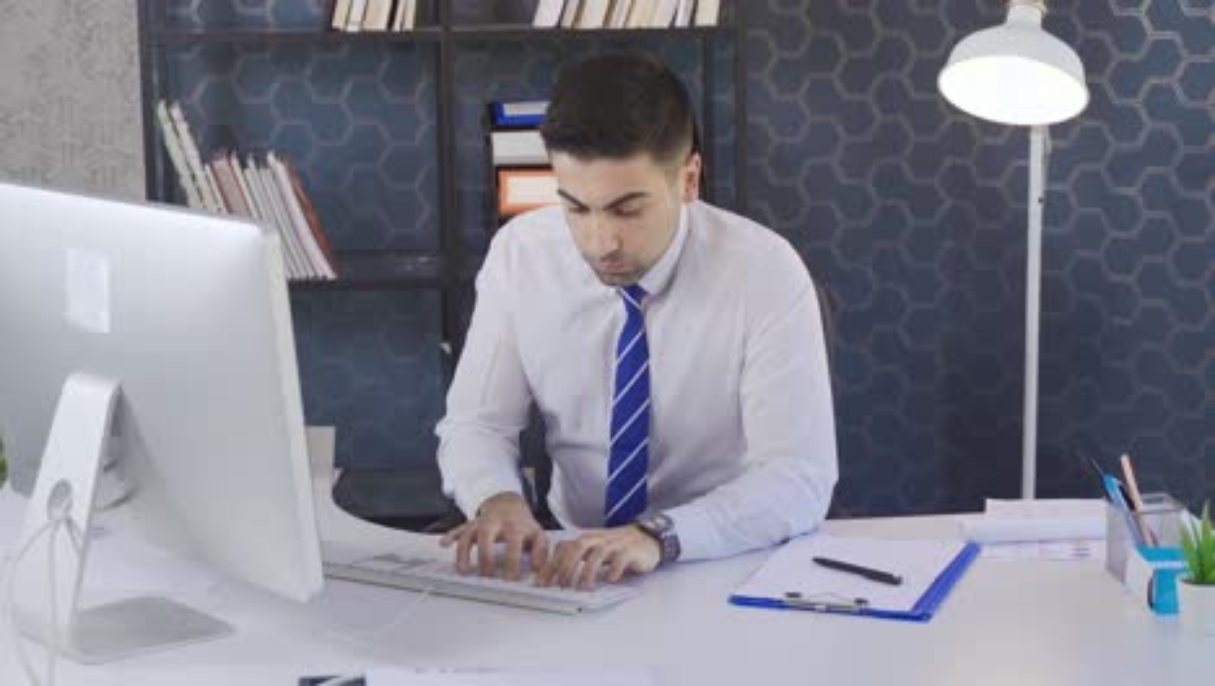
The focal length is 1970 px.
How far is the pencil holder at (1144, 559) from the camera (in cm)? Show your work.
Opposite edges: (1159, 493), (1159, 615)
Real size parallel to the image plane ≈ 13.1 cm
Size in the image = 615 - 493 = 122 px
Depth = focal length × real size / size in the image = 1970 × 13.1 / 122 = 211.5 cm
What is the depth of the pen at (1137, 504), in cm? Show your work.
Opposite edges: (1122, 453), (1150, 545)
Real size parallel to the image plane ≈ 10.5 cm
Size in the image = √((1150 - 1122)² + (545 - 453)²) = 96 px
Depth = focal length × real size / size in the image = 1970 × 10.5 / 96 = 215.5 cm
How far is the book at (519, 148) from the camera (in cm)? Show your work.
Opposite edges: (491, 149), (545, 147)
Real size parallel to the image plane ≈ 10.1 cm
Size in the image = √((545 - 491)² + (149 - 147)²) = 54 px
Depth = focal length × real size / size in the image = 1970 × 10.1 / 54 = 368.5 cm
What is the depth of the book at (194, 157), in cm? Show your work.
Opposite edges: (170, 103), (220, 213)
Real size parallel to the image plane ≈ 22.3 cm
Size in the image = √((220 - 170)² + (213 - 103)²) = 121 px
Depth = focal length × real size / size in the image = 1970 × 22.3 / 121 = 363.1 cm
